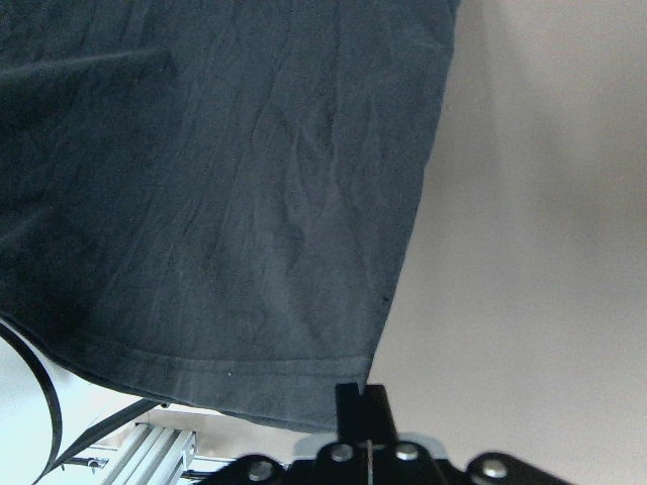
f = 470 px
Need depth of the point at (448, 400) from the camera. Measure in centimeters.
41.9
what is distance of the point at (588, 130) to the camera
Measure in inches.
13.3
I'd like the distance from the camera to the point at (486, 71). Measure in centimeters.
33.1
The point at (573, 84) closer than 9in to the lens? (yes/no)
no
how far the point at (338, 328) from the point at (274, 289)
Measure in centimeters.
4.6
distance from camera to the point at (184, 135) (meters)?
0.331
